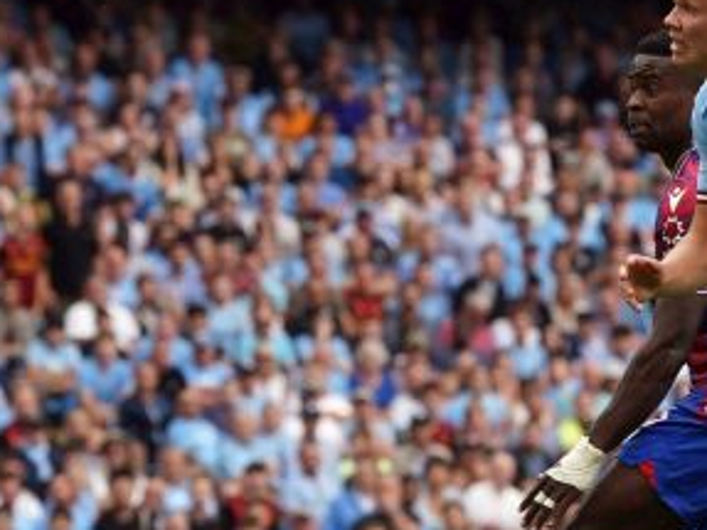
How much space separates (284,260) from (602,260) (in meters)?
2.45

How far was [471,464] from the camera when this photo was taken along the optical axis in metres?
21.3

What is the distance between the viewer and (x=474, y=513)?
20.9m

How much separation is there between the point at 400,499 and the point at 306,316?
90.6 inches

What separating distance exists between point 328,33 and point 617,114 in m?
2.33

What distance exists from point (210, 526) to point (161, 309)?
240 cm

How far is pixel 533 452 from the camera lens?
72.5 feet

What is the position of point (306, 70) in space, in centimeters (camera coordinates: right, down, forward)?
(-36, -149, 2579)

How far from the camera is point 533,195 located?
81.1 feet

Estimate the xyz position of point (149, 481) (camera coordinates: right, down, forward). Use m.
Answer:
(-1.24, 1.32, 20.46)

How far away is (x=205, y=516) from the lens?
2043 cm

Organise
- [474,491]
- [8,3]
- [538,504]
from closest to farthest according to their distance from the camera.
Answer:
1. [538,504]
2. [474,491]
3. [8,3]

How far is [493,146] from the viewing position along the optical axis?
82.2 feet

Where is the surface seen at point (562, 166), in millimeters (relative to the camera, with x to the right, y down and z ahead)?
(1569, -740, 25316)

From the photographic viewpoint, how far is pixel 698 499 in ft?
34.7

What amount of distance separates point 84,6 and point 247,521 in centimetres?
639

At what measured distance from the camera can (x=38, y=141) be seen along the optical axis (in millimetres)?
23456

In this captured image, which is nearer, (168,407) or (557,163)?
(168,407)

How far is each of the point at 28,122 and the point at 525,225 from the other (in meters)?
3.74

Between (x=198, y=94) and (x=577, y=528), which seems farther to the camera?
(x=198, y=94)

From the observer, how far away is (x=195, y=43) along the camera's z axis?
24.8 m

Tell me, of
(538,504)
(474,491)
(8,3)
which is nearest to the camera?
(538,504)

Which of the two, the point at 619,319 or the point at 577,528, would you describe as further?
the point at 619,319
